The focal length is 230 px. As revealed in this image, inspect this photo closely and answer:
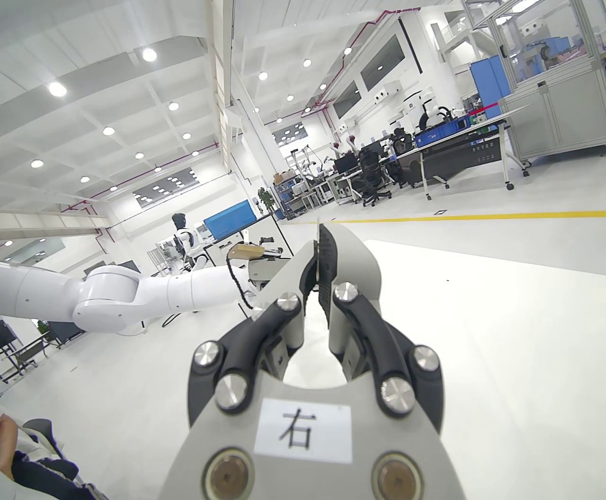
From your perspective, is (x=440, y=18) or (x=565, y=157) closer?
(x=565, y=157)

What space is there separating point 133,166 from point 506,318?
7184 mm

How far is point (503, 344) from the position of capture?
11.05 inches

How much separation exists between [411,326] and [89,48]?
4.087m

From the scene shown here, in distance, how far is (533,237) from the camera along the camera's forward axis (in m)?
1.550

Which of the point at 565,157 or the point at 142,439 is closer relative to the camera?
the point at 142,439

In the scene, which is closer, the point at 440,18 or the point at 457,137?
the point at 457,137

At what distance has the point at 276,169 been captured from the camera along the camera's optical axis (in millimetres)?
5393

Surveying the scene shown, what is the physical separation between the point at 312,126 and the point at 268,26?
12.195ft

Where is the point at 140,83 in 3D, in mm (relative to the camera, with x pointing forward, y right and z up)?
(3312, -2719, 2508)

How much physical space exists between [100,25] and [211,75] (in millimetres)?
1805

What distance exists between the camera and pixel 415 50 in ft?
15.440

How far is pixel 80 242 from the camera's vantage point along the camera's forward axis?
5.484m

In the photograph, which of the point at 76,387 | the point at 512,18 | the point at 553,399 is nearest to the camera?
the point at 553,399

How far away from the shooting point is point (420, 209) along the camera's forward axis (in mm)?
3060

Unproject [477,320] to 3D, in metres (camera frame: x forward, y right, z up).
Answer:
(0.330, 0.244, -0.116)

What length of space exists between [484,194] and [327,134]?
5.396 m

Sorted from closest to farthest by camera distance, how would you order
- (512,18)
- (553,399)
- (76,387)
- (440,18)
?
(553,399)
(512,18)
(76,387)
(440,18)

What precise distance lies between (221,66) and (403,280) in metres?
4.345

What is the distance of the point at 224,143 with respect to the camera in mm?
5791

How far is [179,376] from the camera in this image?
6.837 feet

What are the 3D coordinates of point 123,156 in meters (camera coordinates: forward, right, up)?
(4.810, -4.244, 1.921)

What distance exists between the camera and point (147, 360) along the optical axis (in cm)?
271.3
